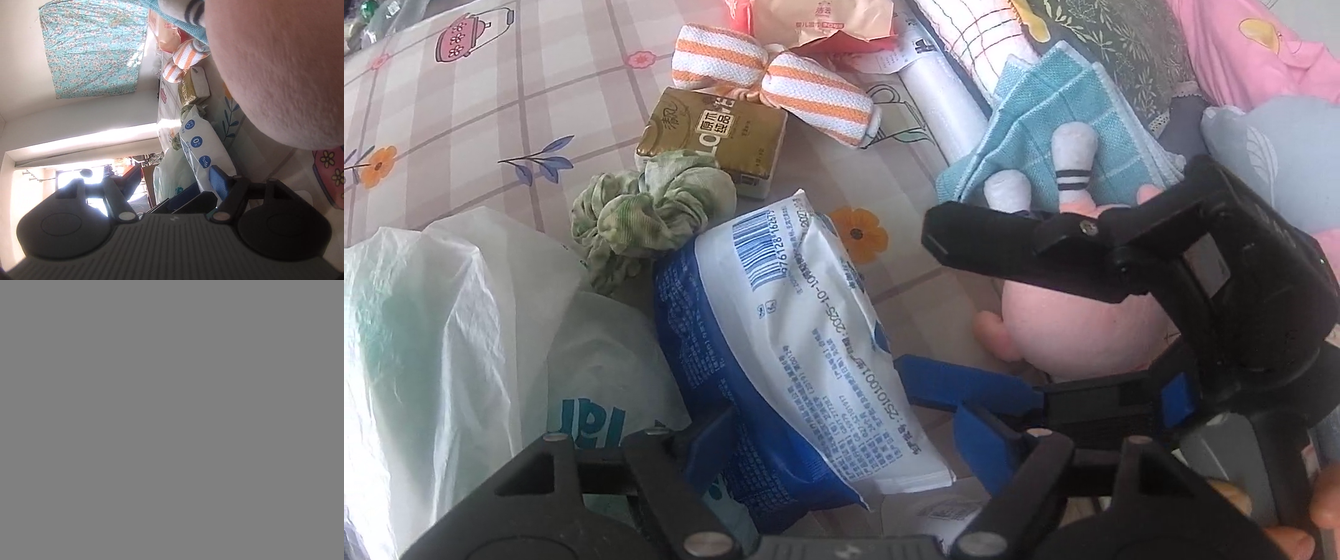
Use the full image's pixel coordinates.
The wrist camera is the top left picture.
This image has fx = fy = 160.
Between the spot at <295, 188> and the spot at <283, 227>, the one lying at greater depth is the spot at <295, 188>.
The spot at <122, 19> has a depth from the camera of 1127 millimeters.
Along the camera's viewing axis, the spot at <144, 67> is 1582 millimeters out.
